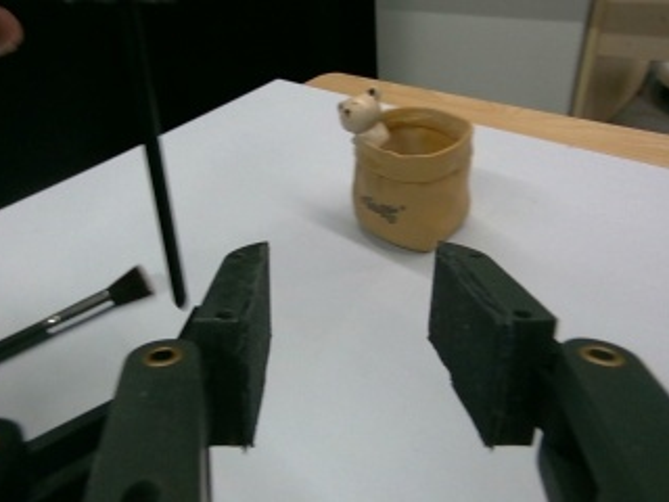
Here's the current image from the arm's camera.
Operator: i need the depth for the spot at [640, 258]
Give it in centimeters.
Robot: About 29.0 cm
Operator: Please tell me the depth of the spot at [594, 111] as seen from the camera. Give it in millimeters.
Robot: About 1495 mm
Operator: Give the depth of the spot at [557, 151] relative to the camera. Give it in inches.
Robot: About 15.6 in
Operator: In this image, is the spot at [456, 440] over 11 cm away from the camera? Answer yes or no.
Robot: Yes
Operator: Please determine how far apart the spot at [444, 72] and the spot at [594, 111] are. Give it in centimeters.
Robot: About 49.6 cm
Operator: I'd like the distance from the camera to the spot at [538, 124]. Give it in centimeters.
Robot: About 48.0 cm
